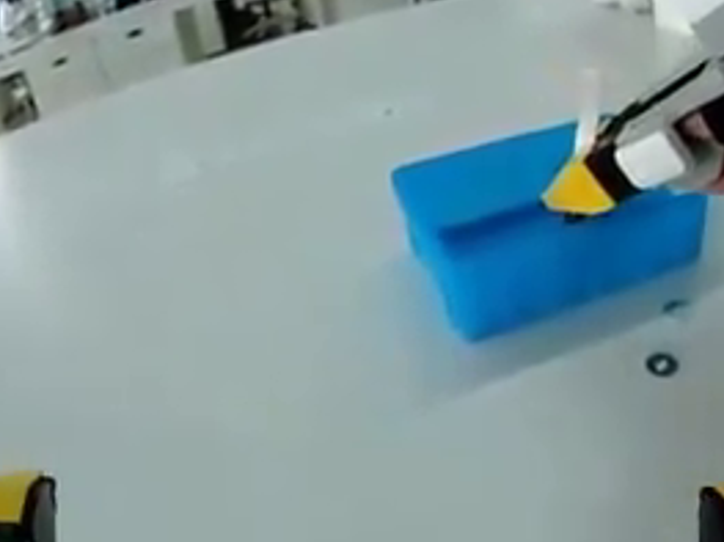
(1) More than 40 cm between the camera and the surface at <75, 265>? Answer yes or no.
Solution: yes
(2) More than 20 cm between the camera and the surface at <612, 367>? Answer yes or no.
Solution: yes
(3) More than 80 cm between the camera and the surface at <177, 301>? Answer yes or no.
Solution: no
